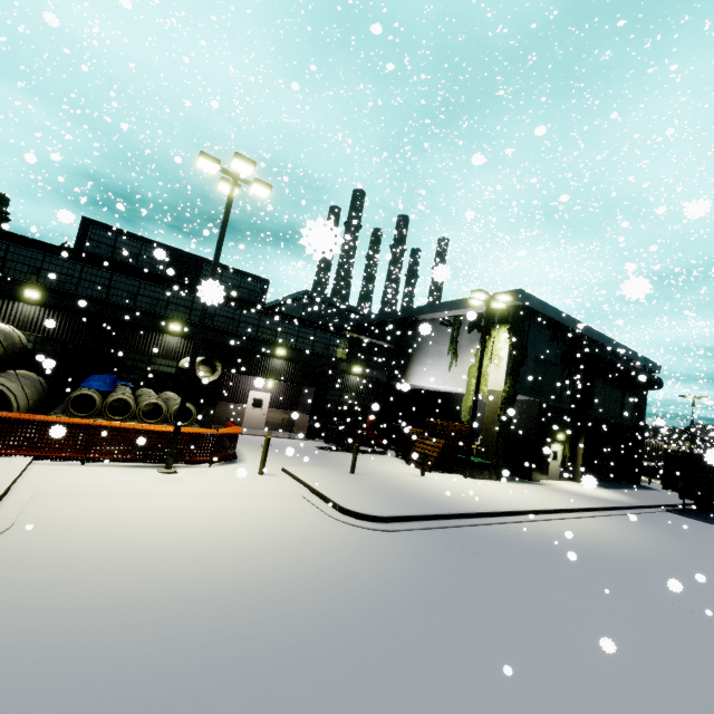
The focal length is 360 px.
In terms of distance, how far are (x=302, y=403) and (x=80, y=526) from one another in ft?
60.1

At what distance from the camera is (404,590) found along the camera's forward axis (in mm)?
6551

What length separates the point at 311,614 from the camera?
17.6 ft

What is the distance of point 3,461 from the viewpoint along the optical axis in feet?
29.3

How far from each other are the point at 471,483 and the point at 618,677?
40.6ft

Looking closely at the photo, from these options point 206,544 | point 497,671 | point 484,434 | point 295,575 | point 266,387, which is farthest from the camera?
point 266,387

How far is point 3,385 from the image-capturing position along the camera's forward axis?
10578 mm

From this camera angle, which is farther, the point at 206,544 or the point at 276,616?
the point at 206,544

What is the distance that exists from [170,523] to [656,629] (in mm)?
9837

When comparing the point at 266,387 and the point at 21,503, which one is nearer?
the point at 21,503

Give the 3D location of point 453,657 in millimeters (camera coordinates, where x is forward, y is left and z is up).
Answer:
(4969, -1343, -4185)

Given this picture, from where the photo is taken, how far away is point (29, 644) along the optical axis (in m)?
3.96

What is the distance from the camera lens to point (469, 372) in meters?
22.7

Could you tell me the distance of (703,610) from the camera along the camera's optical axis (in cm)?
800

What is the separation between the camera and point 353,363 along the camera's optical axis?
25.9 m

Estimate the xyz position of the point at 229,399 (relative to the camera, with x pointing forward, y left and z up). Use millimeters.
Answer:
(22984, 8224, -2765)

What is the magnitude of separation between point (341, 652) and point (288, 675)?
0.82 m

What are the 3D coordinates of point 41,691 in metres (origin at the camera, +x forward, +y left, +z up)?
(3.45, 3.05, -3.23)

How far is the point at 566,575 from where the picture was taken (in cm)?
866

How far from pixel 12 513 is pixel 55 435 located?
4.30 meters

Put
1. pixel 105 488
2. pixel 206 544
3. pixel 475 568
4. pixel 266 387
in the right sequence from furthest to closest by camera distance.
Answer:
pixel 266 387 → pixel 105 488 → pixel 475 568 → pixel 206 544

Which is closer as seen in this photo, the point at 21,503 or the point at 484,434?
the point at 21,503

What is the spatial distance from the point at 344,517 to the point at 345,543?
5.32ft
